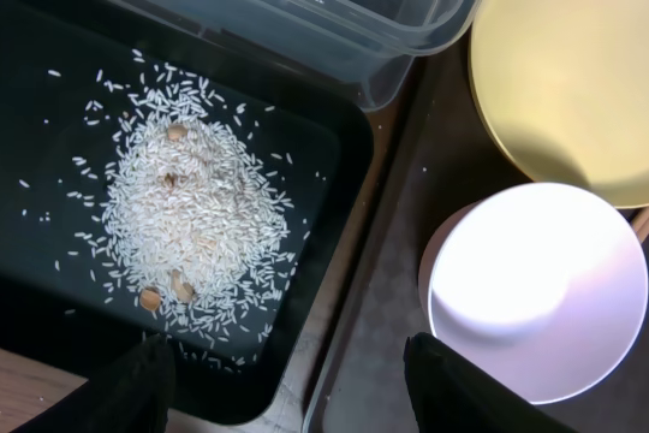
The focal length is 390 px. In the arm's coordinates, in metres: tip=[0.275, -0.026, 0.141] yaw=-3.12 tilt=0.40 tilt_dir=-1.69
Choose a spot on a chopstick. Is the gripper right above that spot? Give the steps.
Chopstick: at (648, 217)
Where the gripper would land: (270, 255)
Offset right in the picture ≈ 0.244 m
Offset up in the picture ≈ 0.028 m
Picture right, in the arm's axes = (cos(yaw), sin(yaw)) = (cos(-3.12), sin(-3.12)) = (-1.000, -0.022)
Picture up, in the arm's axes = (-sin(yaw), cos(yaw)) = (0.022, -1.000)
Move = offset right × picture right + offset up × picture up = 0.244 × (-1.000, -0.022) + 0.028 × (0.022, -1.000) = (-0.243, -0.033) m
Target = tip + move = (0.275, -0.026) + (-0.243, -0.033) = (0.032, -0.059) m
Length of the move = √((-0.243)² + (-0.033)²) = 0.245 m
Lined up (within 0.02 m)? 0.245 ≥ 0.02, so no
